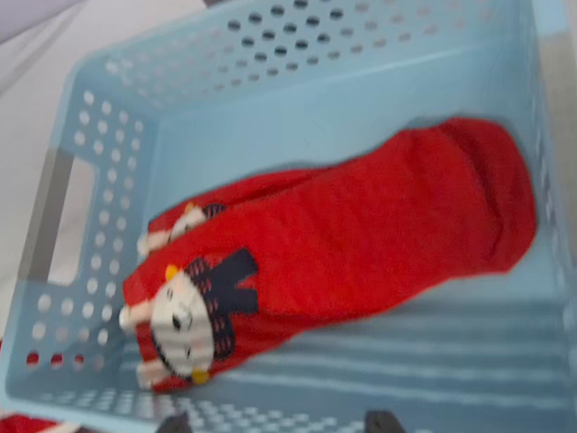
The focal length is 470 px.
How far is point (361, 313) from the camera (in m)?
0.26
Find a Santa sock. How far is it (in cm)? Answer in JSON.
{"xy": [419, 215], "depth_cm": 25.5}
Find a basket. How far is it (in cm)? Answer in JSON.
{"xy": [419, 32], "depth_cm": 27.9}
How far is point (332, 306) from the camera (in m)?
0.26
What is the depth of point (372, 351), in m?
0.26
